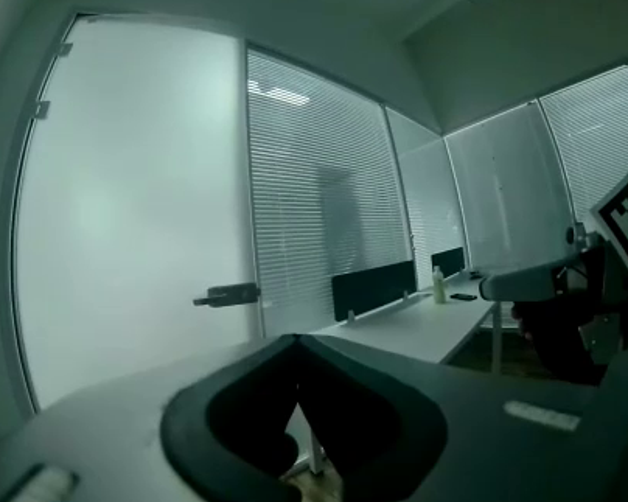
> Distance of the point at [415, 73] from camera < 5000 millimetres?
Yes.
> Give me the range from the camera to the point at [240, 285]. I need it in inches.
30.6 inches.
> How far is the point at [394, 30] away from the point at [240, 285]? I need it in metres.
3.357 metres.
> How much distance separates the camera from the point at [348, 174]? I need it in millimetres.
1355 millimetres.
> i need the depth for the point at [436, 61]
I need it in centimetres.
210.8 centimetres.
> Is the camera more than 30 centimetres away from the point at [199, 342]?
Yes.
